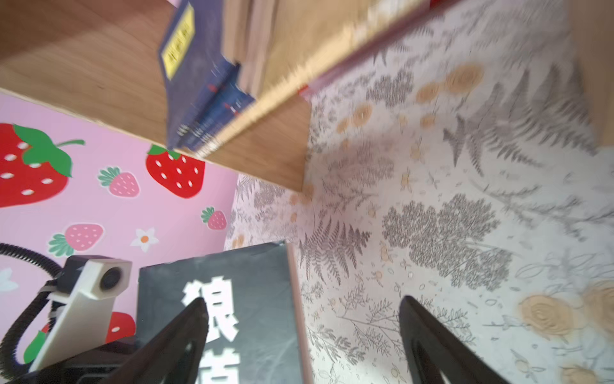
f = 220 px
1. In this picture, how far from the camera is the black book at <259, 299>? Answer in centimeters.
15.0 centimeters from the camera.
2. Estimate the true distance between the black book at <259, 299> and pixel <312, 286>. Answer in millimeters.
That's roughly 241 millimeters.
